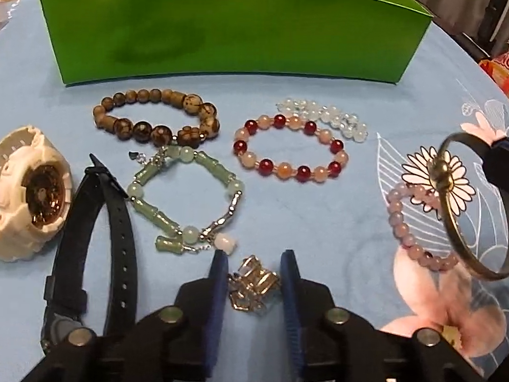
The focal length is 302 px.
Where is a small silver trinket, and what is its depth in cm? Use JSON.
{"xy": [255, 286], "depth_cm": 12.3}
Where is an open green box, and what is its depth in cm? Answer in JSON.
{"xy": [233, 33], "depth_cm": 17.5}
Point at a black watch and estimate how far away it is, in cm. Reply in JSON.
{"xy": [116, 224], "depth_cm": 12.3}
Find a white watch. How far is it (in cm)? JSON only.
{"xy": [17, 195], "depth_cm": 9.2}
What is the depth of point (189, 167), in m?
0.15
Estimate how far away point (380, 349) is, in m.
0.06
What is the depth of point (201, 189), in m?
0.15
